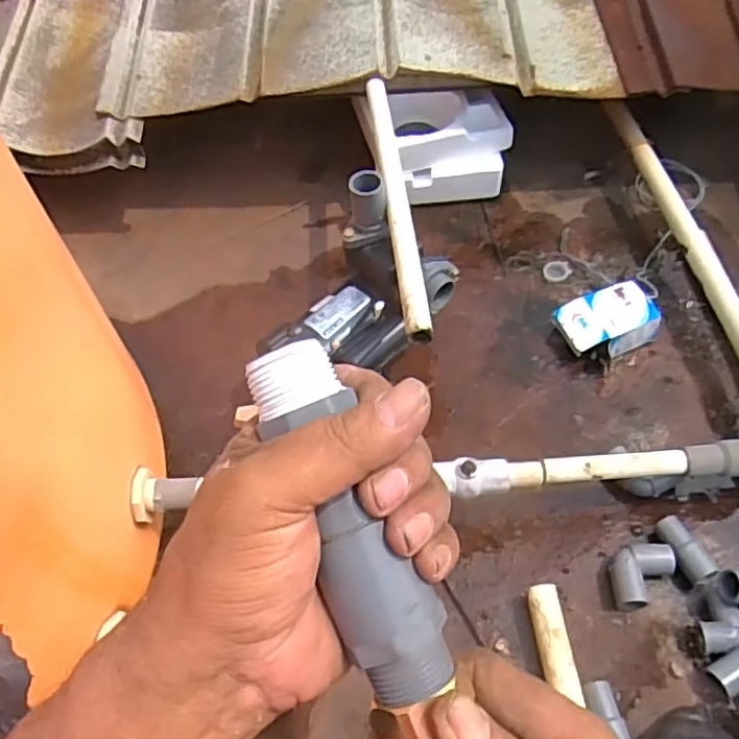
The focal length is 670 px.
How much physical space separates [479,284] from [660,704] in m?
0.59

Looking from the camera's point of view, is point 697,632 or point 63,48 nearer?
point 697,632

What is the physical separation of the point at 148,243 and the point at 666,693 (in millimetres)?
938

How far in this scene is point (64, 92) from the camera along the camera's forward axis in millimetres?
1047

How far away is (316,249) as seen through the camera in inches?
42.23

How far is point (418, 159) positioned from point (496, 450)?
491 mm

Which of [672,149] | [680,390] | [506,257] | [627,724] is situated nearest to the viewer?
[627,724]

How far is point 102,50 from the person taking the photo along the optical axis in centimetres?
108.6

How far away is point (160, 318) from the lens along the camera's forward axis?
3.325ft

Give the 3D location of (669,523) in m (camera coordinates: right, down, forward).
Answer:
(0.332, 0.170, 0.745)

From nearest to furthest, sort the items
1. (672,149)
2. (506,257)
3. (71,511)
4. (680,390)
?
(71,511)
(680,390)
(506,257)
(672,149)

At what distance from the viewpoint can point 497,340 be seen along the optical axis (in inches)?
37.07

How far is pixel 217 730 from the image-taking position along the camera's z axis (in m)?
0.23

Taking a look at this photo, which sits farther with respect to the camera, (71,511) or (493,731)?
(71,511)

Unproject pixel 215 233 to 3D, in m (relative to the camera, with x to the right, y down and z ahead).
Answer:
(-0.250, -0.221, 1.091)

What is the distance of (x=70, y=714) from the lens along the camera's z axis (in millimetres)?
222

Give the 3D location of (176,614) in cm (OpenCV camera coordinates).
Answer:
(-6.4, 8.1, 22.2)

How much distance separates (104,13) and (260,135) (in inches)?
13.26

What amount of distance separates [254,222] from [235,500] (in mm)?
933

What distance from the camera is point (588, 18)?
41.80 inches

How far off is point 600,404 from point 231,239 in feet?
2.02

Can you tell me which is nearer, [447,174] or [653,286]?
[653,286]

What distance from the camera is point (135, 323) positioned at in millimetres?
1006
